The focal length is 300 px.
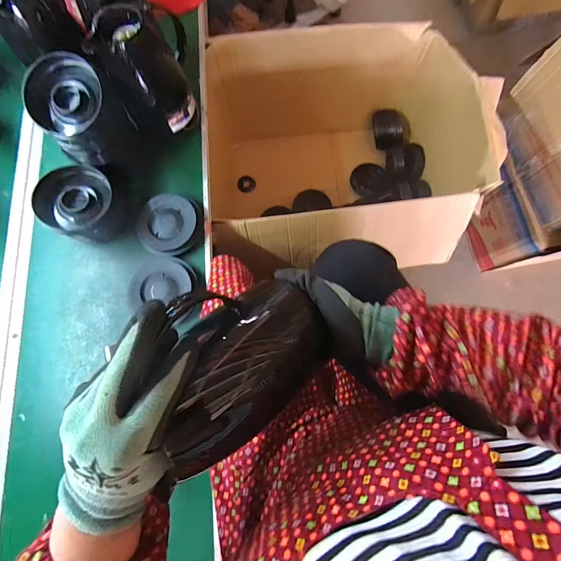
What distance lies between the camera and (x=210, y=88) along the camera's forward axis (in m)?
0.826

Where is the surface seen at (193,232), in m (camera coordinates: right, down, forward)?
(-0.162, -0.091, 0.571)

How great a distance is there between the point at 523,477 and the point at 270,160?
3.327 feet

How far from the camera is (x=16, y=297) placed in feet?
1.868

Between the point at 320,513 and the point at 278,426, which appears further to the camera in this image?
the point at 278,426

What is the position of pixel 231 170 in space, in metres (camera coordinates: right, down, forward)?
(-0.161, -0.368, 1.003)

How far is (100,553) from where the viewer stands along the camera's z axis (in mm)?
234

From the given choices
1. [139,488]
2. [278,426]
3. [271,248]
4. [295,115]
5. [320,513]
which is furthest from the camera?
[295,115]

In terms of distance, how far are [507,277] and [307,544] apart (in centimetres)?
149.3

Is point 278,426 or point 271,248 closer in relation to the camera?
point 278,426

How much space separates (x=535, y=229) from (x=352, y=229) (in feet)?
2.413

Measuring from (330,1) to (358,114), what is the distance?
49.4 centimetres

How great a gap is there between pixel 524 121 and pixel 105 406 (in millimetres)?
1247

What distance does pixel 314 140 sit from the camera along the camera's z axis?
1039 millimetres

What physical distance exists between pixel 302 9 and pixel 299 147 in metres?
0.896

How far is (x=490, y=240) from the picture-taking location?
3.899 feet

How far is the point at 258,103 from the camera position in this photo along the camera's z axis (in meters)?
0.927

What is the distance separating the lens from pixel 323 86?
92.1cm

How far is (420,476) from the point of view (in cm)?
23.5

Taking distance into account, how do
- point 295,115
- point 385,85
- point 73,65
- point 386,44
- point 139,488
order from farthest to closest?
point 295,115 > point 385,85 > point 386,44 > point 73,65 > point 139,488

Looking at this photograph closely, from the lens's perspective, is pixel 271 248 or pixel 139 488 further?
pixel 271 248

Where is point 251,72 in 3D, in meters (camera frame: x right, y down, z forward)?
(-0.081, -0.595, 0.848)

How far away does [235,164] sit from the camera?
3.284 feet
